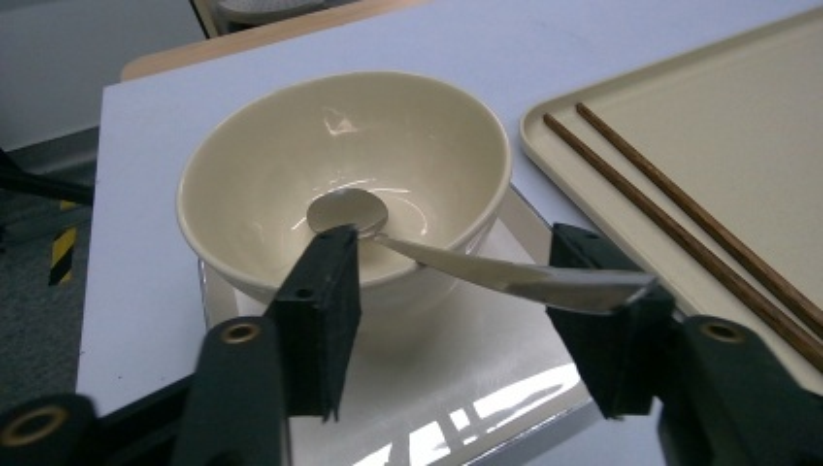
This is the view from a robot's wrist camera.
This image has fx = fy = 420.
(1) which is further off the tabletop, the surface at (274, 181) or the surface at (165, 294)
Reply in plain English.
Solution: The one that's higher is the surface at (274, 181).
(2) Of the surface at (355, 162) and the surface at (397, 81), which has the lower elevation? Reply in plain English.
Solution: Of the surface at (355, 162) and the surface at (397, 81), the surface at (355, 162) is lower.
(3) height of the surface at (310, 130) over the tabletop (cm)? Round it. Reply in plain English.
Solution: Relative to the tabletop, the height of the surface at (310, 130) is 5 cm.
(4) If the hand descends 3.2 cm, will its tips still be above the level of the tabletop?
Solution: yes
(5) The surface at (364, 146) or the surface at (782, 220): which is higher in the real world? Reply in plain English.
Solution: Of the surface at (364, 146) and the surface at (782, 220), the surface at (364, 146) is higher.
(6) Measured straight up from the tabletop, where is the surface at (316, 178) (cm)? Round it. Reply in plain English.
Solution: The surface at (316, 178) is 3 cm above the tabletop.
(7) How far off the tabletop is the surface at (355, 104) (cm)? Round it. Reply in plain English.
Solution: The surface at (355, 104) is 5 cm above the tabletop.
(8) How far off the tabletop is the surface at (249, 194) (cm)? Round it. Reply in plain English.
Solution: The surface at (249, 194) is 4 cm above the tabletop.
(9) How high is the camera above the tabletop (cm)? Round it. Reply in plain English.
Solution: The camera is 17 cm above the tabletop.
